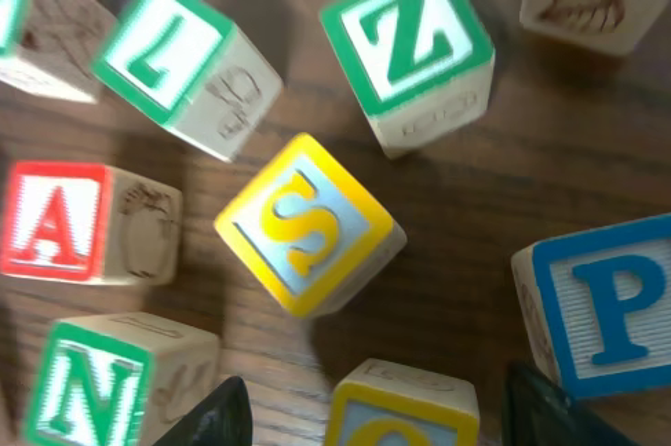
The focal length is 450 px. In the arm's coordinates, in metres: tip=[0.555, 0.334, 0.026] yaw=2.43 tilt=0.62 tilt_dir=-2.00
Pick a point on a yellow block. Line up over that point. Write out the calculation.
Yellow block: pixel (407, 405)
Where the gripper would land: (363, 409)
Gap right in the picture ≈ 0.010 m
Gap up in the picture ≈ 0.002 m
Picture right, in the arm's axes = (cos(yaw), sin(yaw)) = (cos(2.43), sin(2.43)) = (-0.757, 0.653)
Picture up, in the arm's axes = (-sin(yaw), cos(yaw)) = (-0.653, -0.757)
Move = gap right * picture right + gap up * picture up = 0.010 * (-0.757, 0.653) + 0.002 * (-0.653, -0.757) = (-0.009, 0.005) m
New position = tip + move = (0.555, 0.334) + (-0.009, 0.005) = (0.546, 0.339) m
Distance to move = sqrt((-0.009)^2 + 0.005^2) = 0.010 m
Lined up before the move (within 0.02 m)? 0.010 < 0.02, so yes
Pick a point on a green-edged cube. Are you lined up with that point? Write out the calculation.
Green-edged cube: pixel (414, 48)
Where the gripper would land: (363, 409)
Gap right in the picture ≈ 0.013 m
Gap up in the picture ≈ 0.076 m
Picture right, in the arm's axes = (cos(yaw), sin(yaw)) = (cos(2.43), sin(2.43)) = (-0.757, 0.653)
Picture up, in the arm's axes = (-sin(yaw), cos(yaw)) = (-0.653, -0.757)
Move = gap right * picture right + gap up * picture up = 0.013 * (-0.757, 0.653) + 0.076 * (-0.653, -0.757) = (-0.059, -0.049) m
New position = tip + move = (0.555, 0.334) + (-0.059, -0.049) = (0.496, 0.285) m
Distance to move = sqrt((-0.059)^2 + (-0.049)^2) = 0.077 m
Lined up (within 0.02 m)? 0.077 >= 0.02, so no
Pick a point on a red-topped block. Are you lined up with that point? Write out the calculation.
Red-topped block: pixel (91, 222)
Where the gripper would land: (363, 409)
Gap right in the picture ≈ -0.066 m
Gap up in the picture ≈ 0.041 m
Picture right, in the arm's axes = (cos(yaw), sin(yaw)) = (cos(2.43), sin(2.43)) = (-0.757, 0.653)
Picture up, in the arm's axes = (-sin(yaw), cos(yaw)) = (-0.653, -0.757)
Move = gap right * picture right + gap up * picture up = -0.066 * (-0.757, 0.653) + 0.041 * (-0.653, -0.757) = (0.023, -0.074) m
New position = tip + move = (0.555, 0.334) + (0.023, -0.074) = (0.578, 0.260) m
Distance to move = sqrt(0.023^2 + (-0.074)^2) = 0.077 m
Lined up (within 0.02 m)? 0.077 >= 0.02, so no
